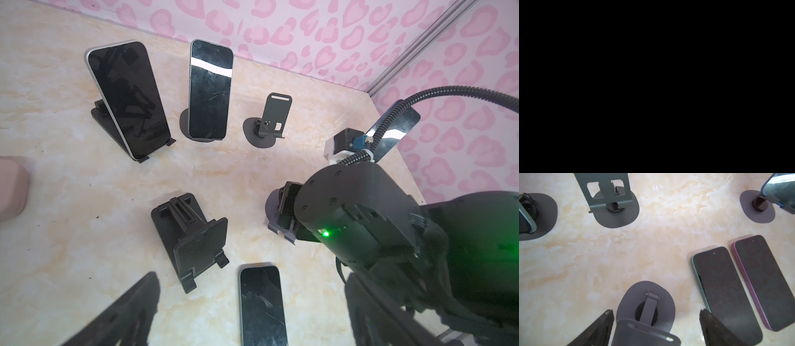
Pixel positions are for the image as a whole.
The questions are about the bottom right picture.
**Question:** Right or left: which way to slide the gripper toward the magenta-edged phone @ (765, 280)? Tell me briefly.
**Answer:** Hmm, right.

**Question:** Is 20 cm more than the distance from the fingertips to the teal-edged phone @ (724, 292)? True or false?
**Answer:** true

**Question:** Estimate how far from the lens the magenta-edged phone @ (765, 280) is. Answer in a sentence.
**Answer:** It's 16.7 cm away.

